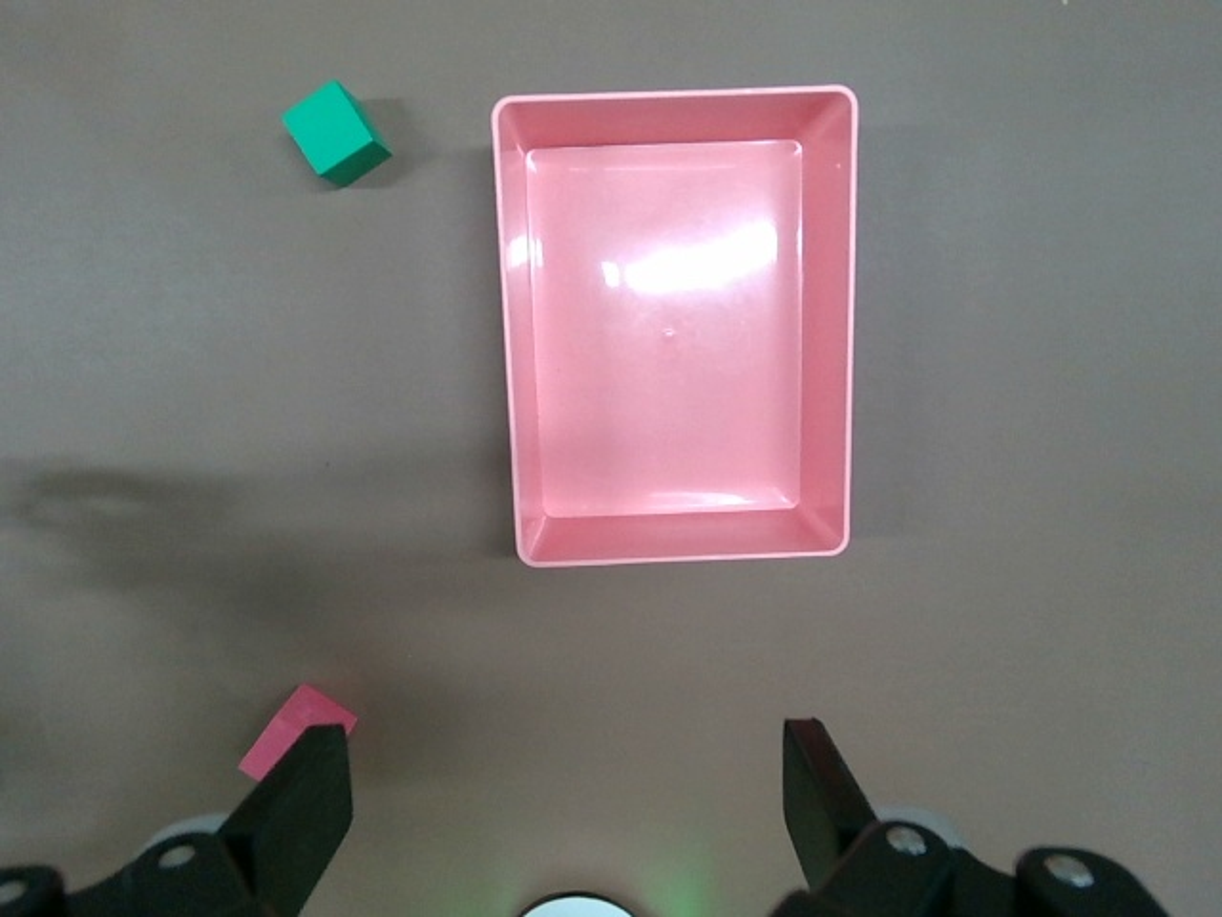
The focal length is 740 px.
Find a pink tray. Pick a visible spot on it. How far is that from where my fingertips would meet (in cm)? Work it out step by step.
Where the fingertips would meet: at (566, 730), depth ≈ 16.4 cm
Pink tray: at (676, 224), depth ≈ 58.4 cm
Forward = object depth − fingertip depth = 58.4 − 16.4 = 42.0 cm
Right of the fingertips ≈ 5.9 cm
Down from the fingertips ≈ -24.7 cm
Distance = √(forward² + right² + down²) = √(42.0² + 5.9² + (-24.7)²) = 49.1 cm
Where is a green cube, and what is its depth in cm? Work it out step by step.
Position in the image: (337, 138)
Opposite edges: (304, 156), (365, 115)
Apparent span = √((365 − 304)² + (156 − 115)²) = 73 px
Physical span ≈ 5.3 cm
Distance = focal length × physical span ÷ apparent span = 740 × 5.3 ÷ 73 = 53.7 cm
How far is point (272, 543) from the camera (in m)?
0.63
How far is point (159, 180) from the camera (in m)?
0.57
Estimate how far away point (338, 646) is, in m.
0.65
